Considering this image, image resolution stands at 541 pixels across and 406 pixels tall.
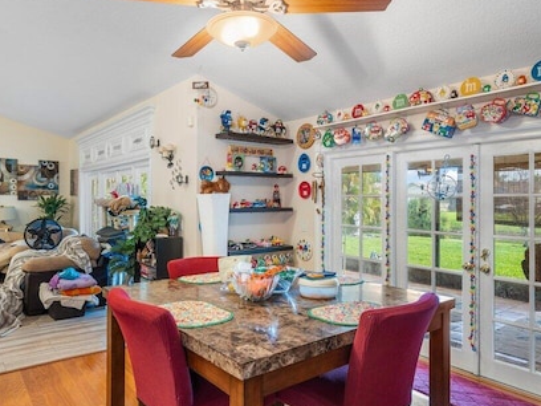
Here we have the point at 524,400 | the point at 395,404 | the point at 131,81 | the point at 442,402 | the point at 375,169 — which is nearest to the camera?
the point at 395,404

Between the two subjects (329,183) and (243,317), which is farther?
(329,183)

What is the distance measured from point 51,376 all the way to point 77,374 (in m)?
0.19

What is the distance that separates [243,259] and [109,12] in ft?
7.39

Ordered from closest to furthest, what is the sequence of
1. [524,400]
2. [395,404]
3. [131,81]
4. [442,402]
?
[395,404], [442,402], [524,400], [131,81]

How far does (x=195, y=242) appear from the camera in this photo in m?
4.05

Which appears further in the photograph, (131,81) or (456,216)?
(131,81)

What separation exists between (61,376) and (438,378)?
2.69 meters

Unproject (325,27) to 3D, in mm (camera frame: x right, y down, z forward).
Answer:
(375, -1194, 2803)

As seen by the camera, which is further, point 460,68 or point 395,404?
point 460,68

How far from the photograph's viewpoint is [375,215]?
3.77 m

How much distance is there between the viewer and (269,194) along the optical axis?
4.56 m

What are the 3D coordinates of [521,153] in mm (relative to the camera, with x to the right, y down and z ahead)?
(1777, -350, 2898)

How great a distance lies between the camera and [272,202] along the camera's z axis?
454 centimetres

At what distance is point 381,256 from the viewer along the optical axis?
3.71 meters

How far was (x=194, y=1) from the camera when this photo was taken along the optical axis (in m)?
1.95

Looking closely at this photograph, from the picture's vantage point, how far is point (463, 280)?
318 cm

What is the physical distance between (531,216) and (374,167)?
4.34ft

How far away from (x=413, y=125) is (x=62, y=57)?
3.44 m

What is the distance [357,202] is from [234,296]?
224cm

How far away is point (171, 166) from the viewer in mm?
4425

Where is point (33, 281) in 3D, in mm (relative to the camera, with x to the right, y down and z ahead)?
(-2602, 869, 4487)

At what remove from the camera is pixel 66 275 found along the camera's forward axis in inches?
175
